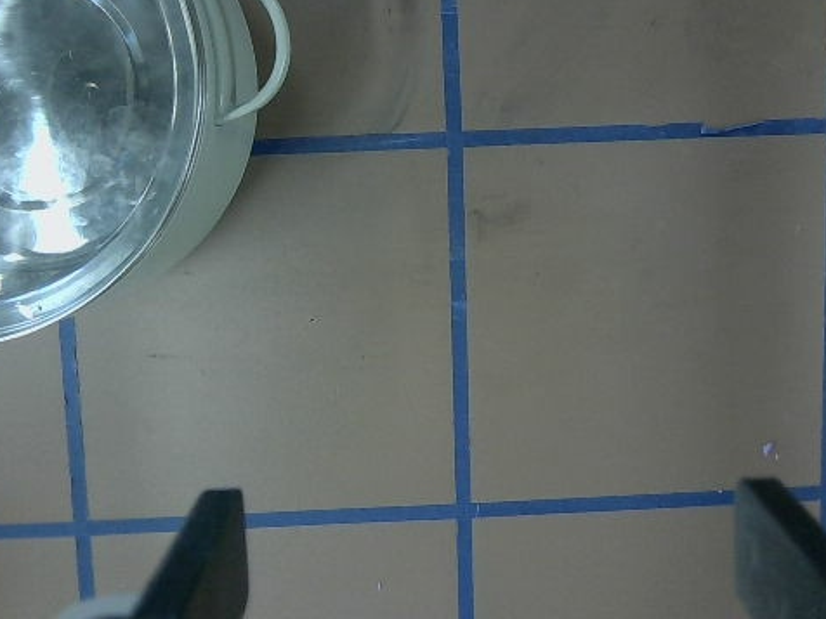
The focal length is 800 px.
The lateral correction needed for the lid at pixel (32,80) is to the left.
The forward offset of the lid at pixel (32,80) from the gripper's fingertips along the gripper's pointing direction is 22 centimetres.
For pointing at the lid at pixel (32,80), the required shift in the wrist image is up.
